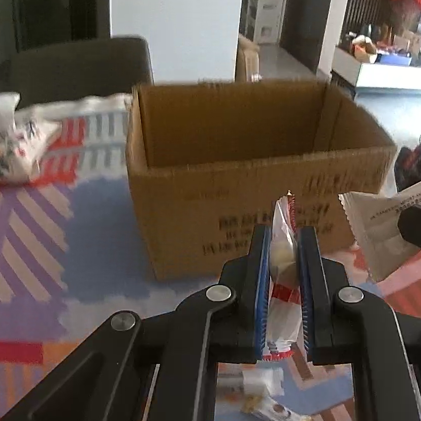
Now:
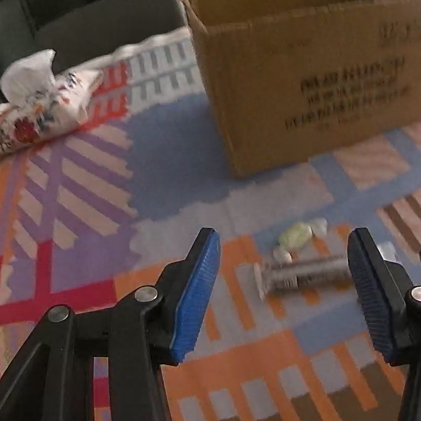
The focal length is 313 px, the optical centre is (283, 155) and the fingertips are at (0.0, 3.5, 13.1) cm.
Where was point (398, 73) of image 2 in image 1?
[321, 216]
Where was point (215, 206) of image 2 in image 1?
[134, 303]
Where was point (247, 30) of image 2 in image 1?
[169, 178]
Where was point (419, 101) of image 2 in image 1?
[342, 236]
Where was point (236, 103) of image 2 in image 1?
[158, 231]
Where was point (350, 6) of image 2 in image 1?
[275, 162]
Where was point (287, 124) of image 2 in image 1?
[205, 249]
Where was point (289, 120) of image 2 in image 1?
[207, 247]
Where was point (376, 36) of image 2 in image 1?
[300, 187]
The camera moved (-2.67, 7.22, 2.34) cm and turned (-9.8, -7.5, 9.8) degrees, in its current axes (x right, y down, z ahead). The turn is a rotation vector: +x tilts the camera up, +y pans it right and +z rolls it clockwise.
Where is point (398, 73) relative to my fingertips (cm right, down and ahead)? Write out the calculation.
Same point in image 1: (321, 216)
Lens distortion: too large to triangulate
Depth by eye ≈ 26.6 cm
Right of the camera ≈ 10.6 cm
Down from the camera ≈ -7.5 cm
Offset = (right, down, depth) − fingertips = (10.6, -7.5, 26.6) − (0.0, 3.5, 13.1) = (10.6, -11.0, 13.5) cm
Between the fingers? no
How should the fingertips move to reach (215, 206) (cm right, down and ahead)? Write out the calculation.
Same point in image 1: (134, 303)
Lens distortion: too large to triangulate
Depth by eye ≈ 27.5 cm
Right of the camera ≈ -6.1 cm
Down from the camera ≈ 4.6 cm
Offset = (right, down, depth) − fingertips = (-6.1, 4.6, 27.5) − (0.0, 3.5, 13.1) = (-6.1, 1.1, 14.4) cm
Between the fingers? no
